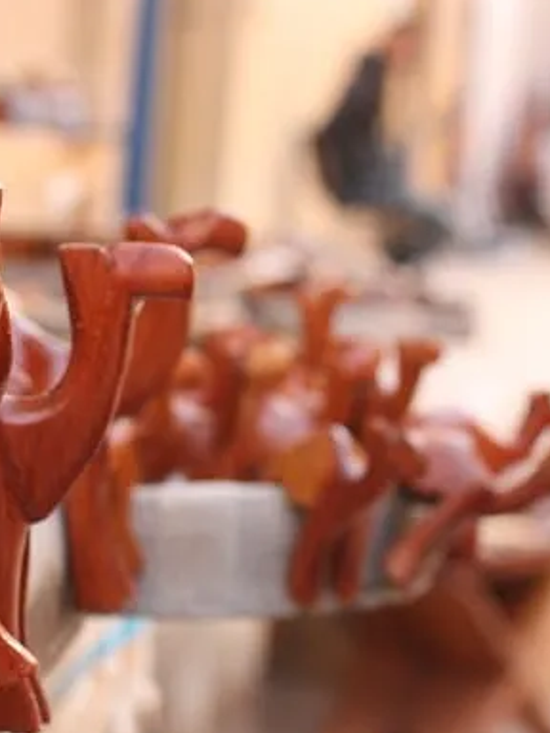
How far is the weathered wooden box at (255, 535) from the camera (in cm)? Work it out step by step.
Edge pixels: (142, 563), (435, 563)
True size ≈ 7.7 cm
Size in pixels = 435 - 142 = 293 px
Focal length ≈ 3710 px
Distance = focal length × true size / size in pixels = 3710 × 7.7 / 293 = 97.5 cm
